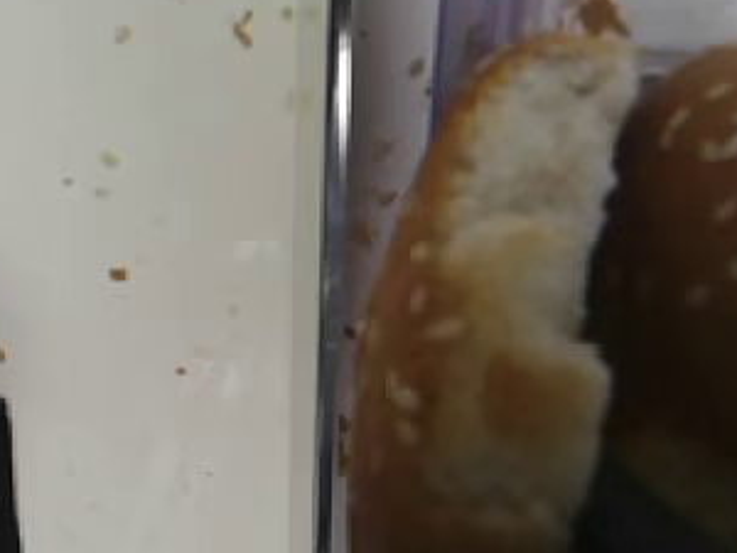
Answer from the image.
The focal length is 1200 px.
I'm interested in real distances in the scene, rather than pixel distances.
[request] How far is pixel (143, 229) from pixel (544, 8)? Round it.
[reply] 3 inches
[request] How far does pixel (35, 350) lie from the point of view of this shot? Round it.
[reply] It's about 8 inches away.
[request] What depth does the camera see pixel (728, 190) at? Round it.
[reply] 5 inches.
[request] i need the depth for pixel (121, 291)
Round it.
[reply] Its depth is about 8 inches.
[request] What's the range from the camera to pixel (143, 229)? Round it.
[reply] That's 8 inches.
